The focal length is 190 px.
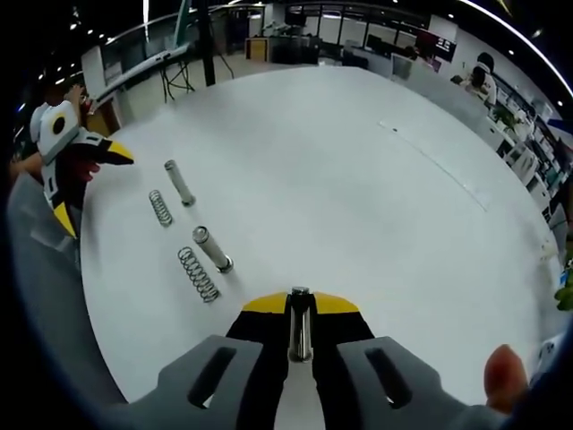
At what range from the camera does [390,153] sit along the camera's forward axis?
27.7 centimetres

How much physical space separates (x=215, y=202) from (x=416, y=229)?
0.234 m

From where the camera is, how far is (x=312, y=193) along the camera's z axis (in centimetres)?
21.2

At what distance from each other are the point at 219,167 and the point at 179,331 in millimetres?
198

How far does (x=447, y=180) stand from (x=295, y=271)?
31.3 cm

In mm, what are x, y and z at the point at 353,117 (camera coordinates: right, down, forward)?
(123, -197, 343)

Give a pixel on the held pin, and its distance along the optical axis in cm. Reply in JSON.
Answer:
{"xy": [301, 339], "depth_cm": 11.3}

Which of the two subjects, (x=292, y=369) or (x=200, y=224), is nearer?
(x=292, y=369)

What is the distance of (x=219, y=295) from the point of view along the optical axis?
141mm

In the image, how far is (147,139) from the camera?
28.1 cm

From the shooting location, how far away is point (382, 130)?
0.327 meters

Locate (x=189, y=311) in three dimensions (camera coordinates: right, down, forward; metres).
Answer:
(-0.089, 0.083, 0.129)

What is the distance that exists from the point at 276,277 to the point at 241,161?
15.8cm

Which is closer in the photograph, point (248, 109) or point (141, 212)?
point (141, 212)

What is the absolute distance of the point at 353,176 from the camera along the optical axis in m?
0.233

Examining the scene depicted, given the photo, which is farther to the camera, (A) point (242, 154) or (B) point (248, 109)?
(B) point (248, 109)

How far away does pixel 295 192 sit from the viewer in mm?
211

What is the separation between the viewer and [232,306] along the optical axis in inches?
5.37
